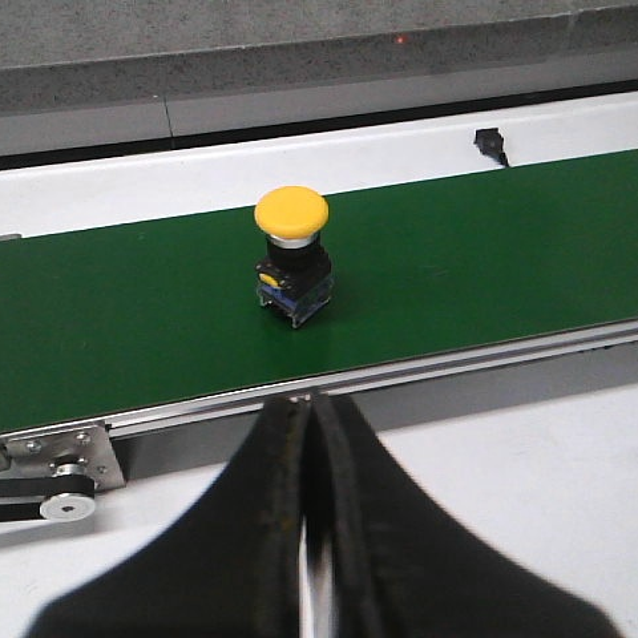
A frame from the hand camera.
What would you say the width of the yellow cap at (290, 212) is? Roughly 3.5 cm.
